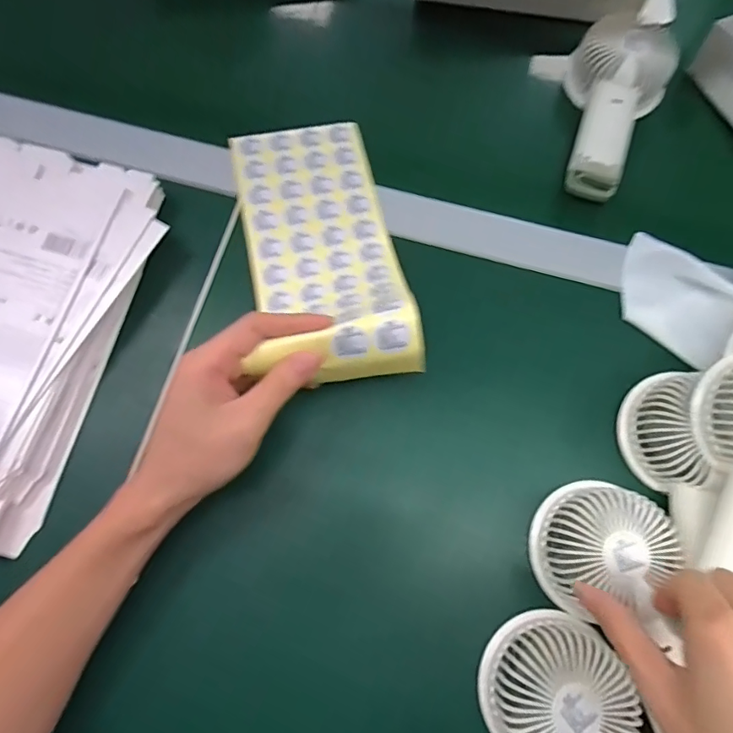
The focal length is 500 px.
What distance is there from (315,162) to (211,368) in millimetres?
227

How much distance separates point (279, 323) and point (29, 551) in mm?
242

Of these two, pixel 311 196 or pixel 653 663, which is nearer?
pixel 653 663

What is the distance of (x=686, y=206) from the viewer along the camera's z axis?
18.57 inches

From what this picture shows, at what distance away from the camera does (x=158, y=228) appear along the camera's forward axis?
37.3 cm

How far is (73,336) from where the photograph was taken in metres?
0.356

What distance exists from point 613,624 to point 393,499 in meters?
0.178

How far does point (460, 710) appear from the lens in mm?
372

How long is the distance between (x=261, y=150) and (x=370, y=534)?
33.1 cm

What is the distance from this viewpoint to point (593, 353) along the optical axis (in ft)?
1.367

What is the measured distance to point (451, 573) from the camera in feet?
1.322

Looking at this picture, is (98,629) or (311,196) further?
(311,196)

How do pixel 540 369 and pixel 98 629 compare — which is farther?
pixel 540 369

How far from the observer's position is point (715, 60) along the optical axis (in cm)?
43.7

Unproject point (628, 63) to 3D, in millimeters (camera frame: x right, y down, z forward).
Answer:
(220, -255, 419)

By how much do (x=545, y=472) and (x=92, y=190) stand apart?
42.0cm

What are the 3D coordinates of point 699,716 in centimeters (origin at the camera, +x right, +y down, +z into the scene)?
(14.0, 14.7, 21.0)

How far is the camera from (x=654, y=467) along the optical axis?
34.6 cm

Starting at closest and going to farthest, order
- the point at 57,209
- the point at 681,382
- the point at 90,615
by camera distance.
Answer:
1. the point at 90,615
2. the point at 681,382
3. the point at 57,209

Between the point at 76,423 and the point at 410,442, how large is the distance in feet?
0.824

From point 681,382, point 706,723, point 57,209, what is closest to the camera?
point 706,723

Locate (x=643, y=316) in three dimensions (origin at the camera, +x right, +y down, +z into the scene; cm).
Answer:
(21.7, -3.9, 39.1)

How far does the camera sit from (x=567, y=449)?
16.20 inches
